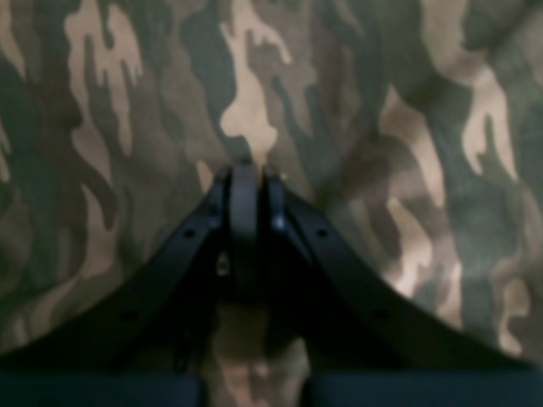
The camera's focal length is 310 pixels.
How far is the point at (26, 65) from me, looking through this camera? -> Somewhere near 0.131 m.
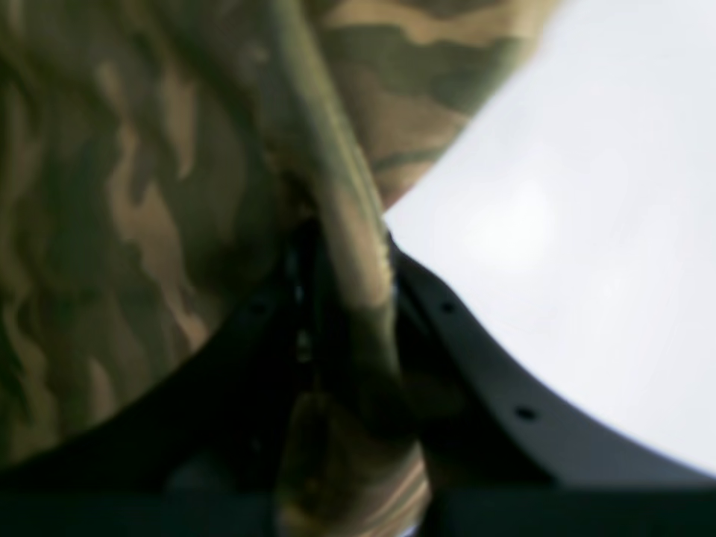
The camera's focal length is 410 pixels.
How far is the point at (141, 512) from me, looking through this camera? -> Somewhere near 0.037 m.
